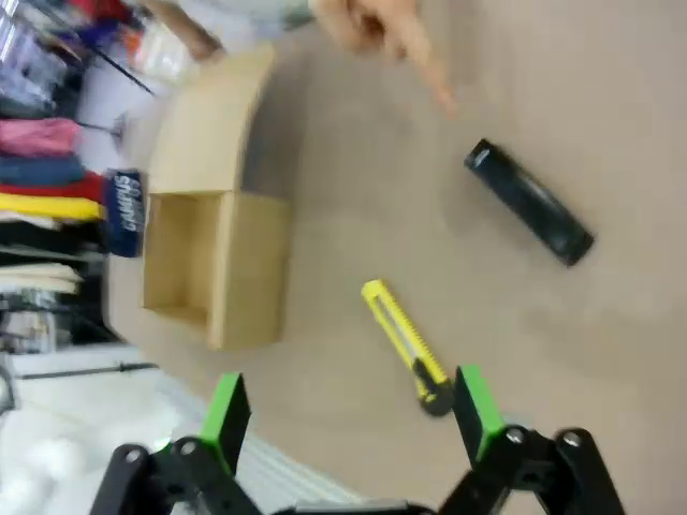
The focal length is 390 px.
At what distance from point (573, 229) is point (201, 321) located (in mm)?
479

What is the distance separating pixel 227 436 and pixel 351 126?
374 mm

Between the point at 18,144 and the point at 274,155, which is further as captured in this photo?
the point at 18,144

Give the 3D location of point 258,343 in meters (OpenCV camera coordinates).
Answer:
(-0.106, 0.096, 0.462)

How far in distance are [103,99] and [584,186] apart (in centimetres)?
526.0

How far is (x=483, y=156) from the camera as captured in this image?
0.929ft

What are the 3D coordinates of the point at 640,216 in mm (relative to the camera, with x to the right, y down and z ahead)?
(226, -38, 234)

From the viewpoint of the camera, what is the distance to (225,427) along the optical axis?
10.5 cm

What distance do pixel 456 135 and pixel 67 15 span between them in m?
4.115

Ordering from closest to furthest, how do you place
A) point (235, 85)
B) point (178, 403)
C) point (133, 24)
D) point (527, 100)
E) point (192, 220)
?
point (527, 100), point (235, 85), point (192, 220), point (178, 403), point (133, 24)

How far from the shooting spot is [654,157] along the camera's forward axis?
0.733ft

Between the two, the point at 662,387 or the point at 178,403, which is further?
the point at 178,403

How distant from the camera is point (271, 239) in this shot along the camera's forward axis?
0.455 metres

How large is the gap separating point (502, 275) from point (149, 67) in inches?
104.17

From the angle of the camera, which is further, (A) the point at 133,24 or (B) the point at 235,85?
(A) the point at 133,24

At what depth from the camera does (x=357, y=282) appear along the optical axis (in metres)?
0.402

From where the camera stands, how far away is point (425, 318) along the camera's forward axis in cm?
35.3

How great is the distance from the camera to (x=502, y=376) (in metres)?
0.305

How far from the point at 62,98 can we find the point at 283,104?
21.852 feet

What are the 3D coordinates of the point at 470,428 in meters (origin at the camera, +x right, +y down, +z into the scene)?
(0.040, 0.052, 0.112)

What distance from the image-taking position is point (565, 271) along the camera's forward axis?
0.900 ft

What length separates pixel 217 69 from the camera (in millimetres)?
483

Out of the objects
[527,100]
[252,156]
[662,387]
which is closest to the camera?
[662,387]
